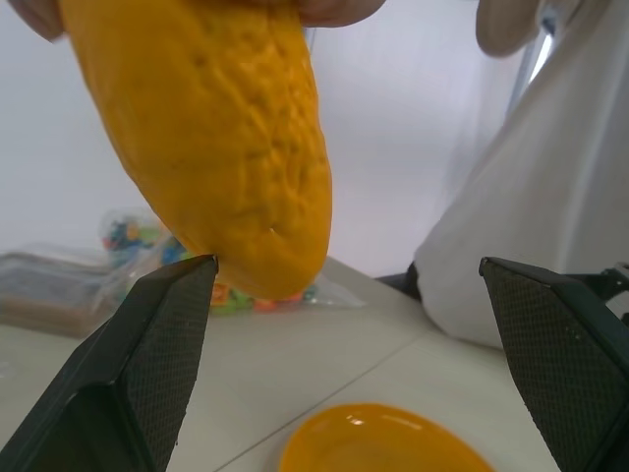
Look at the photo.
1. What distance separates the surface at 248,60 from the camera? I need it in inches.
Roughly 3.0 inches
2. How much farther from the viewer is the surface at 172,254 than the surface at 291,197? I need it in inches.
Roughly 16.7 inches
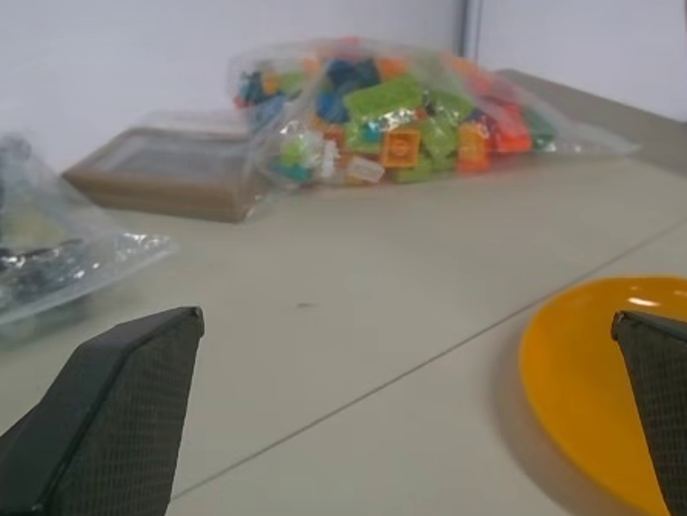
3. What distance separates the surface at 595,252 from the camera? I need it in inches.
Roughly 18.0 inches
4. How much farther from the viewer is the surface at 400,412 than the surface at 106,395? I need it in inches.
Roughly 9.7 inches
